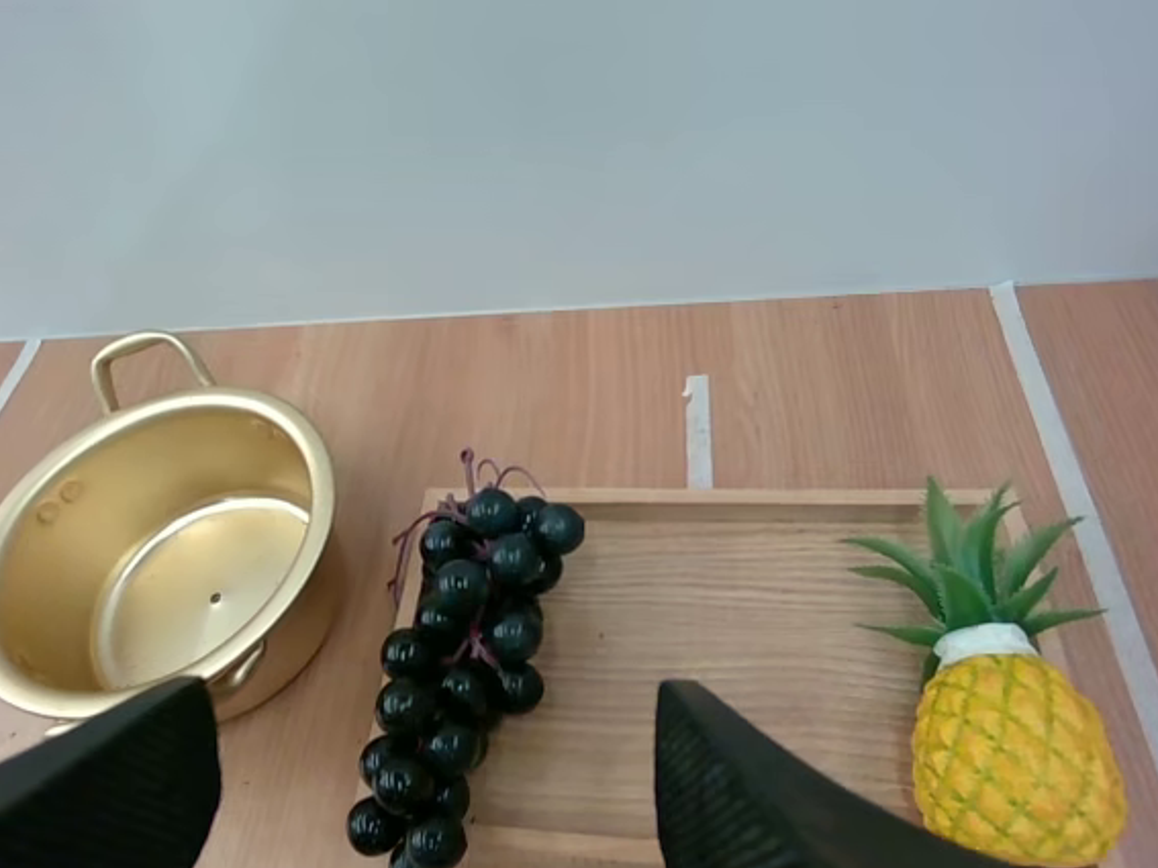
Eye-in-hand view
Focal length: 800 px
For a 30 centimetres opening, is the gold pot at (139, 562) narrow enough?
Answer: Yes
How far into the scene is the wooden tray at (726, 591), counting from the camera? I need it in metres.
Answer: Looks like 0.345 metres.
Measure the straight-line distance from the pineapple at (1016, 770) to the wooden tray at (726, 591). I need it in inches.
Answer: Close to 5.2 inches.
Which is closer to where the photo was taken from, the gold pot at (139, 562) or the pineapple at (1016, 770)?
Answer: The closer one is the pineapple.
